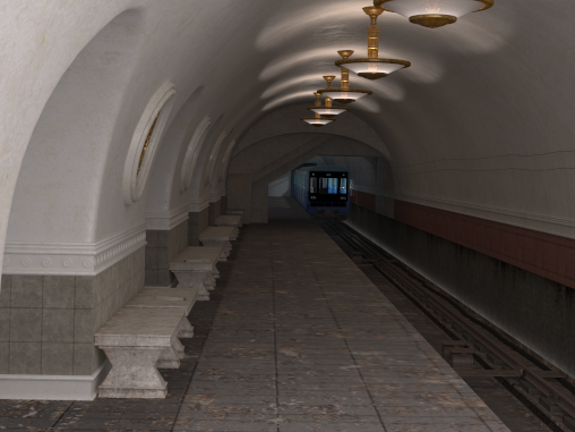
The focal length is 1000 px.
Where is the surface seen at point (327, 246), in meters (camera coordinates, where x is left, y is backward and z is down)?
(-0.98, -24.55, 0.74)

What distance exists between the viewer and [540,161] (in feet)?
49.4

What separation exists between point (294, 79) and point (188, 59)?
12912mm

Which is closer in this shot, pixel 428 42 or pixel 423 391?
pixel 423 391

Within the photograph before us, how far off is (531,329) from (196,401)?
966 centimetres

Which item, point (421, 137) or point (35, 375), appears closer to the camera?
point (35, 375)

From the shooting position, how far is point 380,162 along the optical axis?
123 ft

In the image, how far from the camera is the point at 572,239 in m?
13.9

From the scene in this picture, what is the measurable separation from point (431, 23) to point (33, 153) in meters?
3.40

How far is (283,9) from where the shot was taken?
1155cm

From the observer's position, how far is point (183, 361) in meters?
9.63

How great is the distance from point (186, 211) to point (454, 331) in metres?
5.42

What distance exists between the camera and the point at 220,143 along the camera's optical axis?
21.1 meters

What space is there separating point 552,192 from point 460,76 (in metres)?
2.78

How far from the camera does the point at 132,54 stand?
721 centimetres

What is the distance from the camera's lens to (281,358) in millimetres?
9848

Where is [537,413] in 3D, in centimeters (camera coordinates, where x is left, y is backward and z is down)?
(-309, -1256, 243)

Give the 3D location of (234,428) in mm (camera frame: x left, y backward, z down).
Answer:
(372, -7200, 1495)

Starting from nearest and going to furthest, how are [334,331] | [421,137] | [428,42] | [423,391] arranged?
[423,391] → [334,331] → [428,42] → [421,137]

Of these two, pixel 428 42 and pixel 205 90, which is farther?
pixel 428 42

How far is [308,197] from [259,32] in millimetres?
36713

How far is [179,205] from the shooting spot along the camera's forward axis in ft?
51.0

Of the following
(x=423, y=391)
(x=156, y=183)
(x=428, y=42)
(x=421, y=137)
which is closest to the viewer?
(x=423, y=391)
